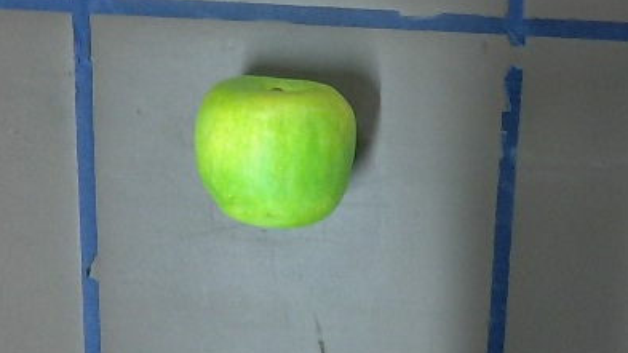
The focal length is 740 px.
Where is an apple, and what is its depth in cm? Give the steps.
Position in the image: (274, 136)
Endpoints: (194, 145), (352, 159)
Span in pixels = sqrt((352 - 194)^2 + (159 - 145)^2) = 159 px
True span: about 7.6 cm
Distance = focal length * true span / span in pixels = 740 * 7.6 / 159 = 35.4 cm
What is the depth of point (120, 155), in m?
0.43
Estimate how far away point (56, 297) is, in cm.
44.4
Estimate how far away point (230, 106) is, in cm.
35.0
